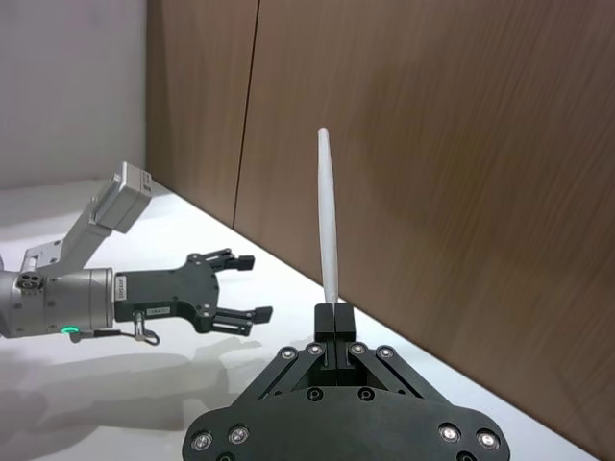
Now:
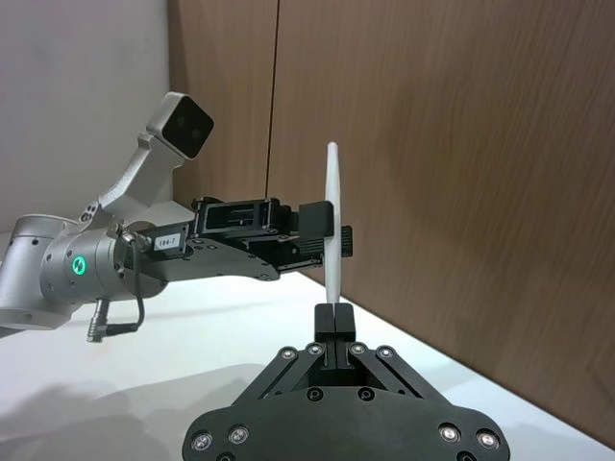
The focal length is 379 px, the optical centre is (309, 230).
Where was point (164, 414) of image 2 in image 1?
[120, 380]
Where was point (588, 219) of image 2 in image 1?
[541, 211]
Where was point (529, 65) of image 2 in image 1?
[498, 59]
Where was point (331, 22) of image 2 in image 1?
[312, 1]
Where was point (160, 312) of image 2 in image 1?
hidden
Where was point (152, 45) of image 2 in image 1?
[129, 10]
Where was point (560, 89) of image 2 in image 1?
[524, 85]
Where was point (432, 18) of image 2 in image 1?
[411, 5]
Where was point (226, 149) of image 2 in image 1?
[201, 124]
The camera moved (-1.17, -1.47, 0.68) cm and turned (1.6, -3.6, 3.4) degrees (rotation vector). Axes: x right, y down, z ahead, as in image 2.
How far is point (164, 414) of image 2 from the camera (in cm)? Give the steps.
Same point in image 1: (120, 380)
Lens distortion: small
Without the rotation = (120, 380) rotated by (-1.6, 3.6, -3.4) degrees = (156, 398)
Shift in y = 398 - 414 = -16 px
Pixels from centre = 398 - 230 = 168 px
Depth = (focal length · move down - pixels from centre · move ahead) / shift = (379 · (-1.47) - 168 · 0.68) / (-16) = (-557.13 - 114.24) / (-16) = -671.37 / (-16) = 42.0 cm
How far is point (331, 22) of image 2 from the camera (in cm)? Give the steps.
Same point in image 1: (312, 1)
Lens distortion: small
Without the rotation = (312, 1) rotated by (-1.6, 3.6, -3.4) degrees = (323, 14)
Shift in x = 323 - 331 = -8 px, too small to triangulate
Depth by eye ≈ 55.1 cm
